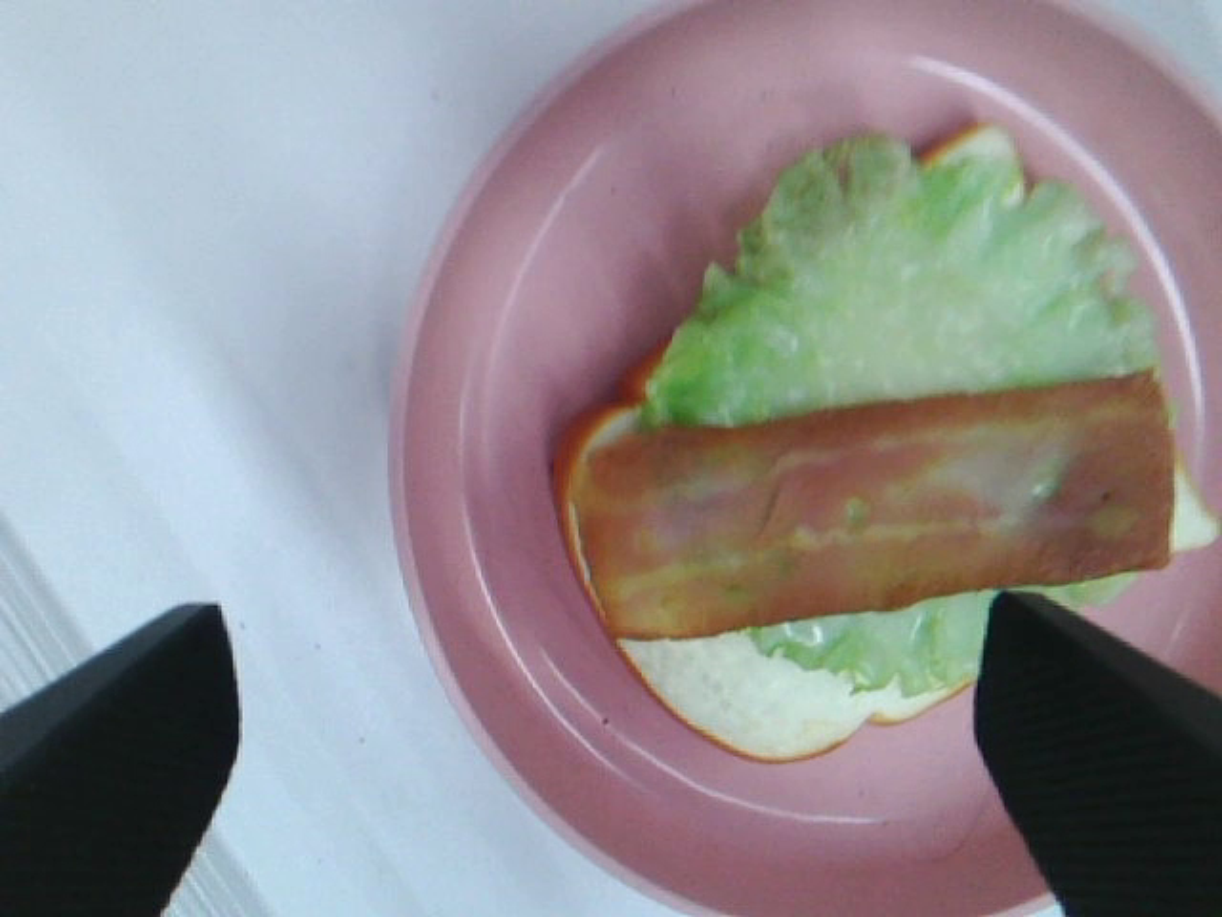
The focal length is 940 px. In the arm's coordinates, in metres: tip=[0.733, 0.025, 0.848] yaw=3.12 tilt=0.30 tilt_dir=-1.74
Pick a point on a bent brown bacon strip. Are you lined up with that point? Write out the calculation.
Bent brown bacon strip: pixel (871, 507)
Going straight down, the gripper lands at: (580, 536)
Error right in the picture ≈ 0.060 m
Error up in the picture ≈ 0.009 m
Picture right, in the arm's axes = (cos(yaw), sin(yaw)) = (cos(3.12), sin(3.12)) = (-1.000, 0.022)
Picture up, in the arm's axes = (-sin(yaw), cos(yaw)) = (-0.022, -1.000)
Move = error right × picture right + error up × picture up = 0.060 × (-1.000, 0.022) + 0.009 × (-0.022, -1.000) = (-0.060, -0.008) m
Goal = tip + move = (0.733, 0.025) + (-0.060, -0.008) = (0.673, 0.017) m
Length of the move = √((-0.060)² + (-0.008)²) = 0.061 m
Lined up (within 0.02 m)? 0.061 ≥ 0.02, so no
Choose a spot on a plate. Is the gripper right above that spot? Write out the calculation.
Plate: pixel (579, 243)
Going straight down, the gripper lands at: (580, 536)
Error right in the picture ≈ 0.000 m
Error up in the picture ≈ 0.066 m
Picture right, in the arm's axes = (cos(yaw), sin(yaw)) = (cos(3.12), sin(3.12)) = (-1.000, 0.022)
Picture up, in the arm's axes = (-sin(yaw), cos(yaw)) = (-0.022, -1.000)
Move = error right × picture right + error up × picture up = 0.000 × (-1.000, 0.022) + 0.066 × (-0.022, -1.000) = (-0.001, -0.066) m
Goal = tip + move = (0.733, 0.025) + (-0.001, -0.066) = (0.732, -0.041) m
Length of the move = √((-0.001)² + (-0.066)²) = 0.066 m
Lined up (within 0.02 m)? 0.066 ≥ 0.02, so no
